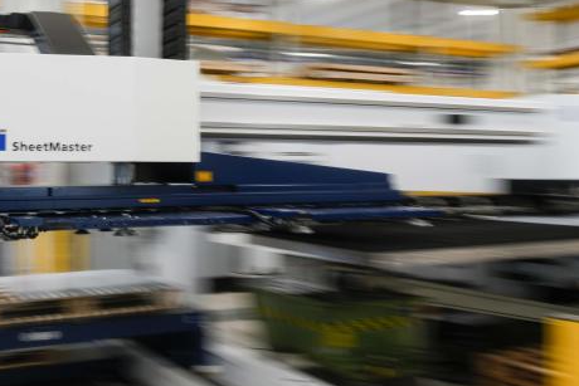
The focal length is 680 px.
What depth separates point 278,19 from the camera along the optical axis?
7.06 meters

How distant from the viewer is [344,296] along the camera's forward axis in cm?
353

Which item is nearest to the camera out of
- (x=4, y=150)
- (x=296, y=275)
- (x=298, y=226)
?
(x=4, y=150)

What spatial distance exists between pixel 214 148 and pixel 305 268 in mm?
1169

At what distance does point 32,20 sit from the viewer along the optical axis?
258 cm

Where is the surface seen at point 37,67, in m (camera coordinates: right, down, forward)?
(-0.82, -0.41, 2.10)

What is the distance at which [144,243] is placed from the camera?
460cm

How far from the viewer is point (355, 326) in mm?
3392

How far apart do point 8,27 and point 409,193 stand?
2.24 meters

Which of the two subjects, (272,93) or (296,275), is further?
(296,275)

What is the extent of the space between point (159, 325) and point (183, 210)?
2.76 feet

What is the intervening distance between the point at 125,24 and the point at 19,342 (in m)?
1.42

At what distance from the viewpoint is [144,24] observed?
8.93 ft

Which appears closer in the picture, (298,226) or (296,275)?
(298,226)

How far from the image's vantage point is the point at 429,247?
234cm

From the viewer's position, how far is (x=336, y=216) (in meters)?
2.78

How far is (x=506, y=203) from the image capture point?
4.11 meters

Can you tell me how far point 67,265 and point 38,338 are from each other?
2.42 meters

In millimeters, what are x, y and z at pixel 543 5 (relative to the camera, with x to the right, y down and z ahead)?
(2381, -1799, 6791)

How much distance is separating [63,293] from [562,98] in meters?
3.11

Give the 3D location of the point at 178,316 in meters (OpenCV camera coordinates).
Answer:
(-0.54, 0.59, 3.23)

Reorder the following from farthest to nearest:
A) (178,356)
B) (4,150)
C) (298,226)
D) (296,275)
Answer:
1. (296,275)
2. (178,356)
3. (298,226)
4. (4,150)
